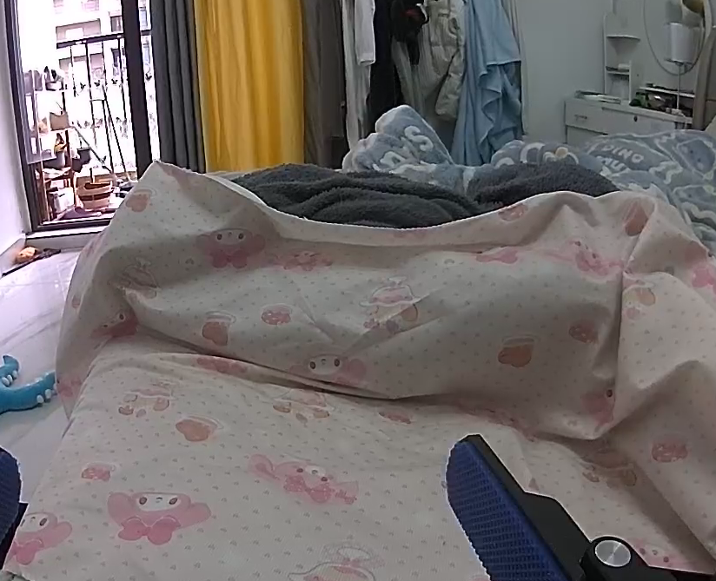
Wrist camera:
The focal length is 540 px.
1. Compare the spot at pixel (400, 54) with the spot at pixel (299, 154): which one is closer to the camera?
the spot at pixel (400, 54)
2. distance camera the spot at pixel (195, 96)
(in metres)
1.94 m
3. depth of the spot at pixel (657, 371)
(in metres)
0.34 m
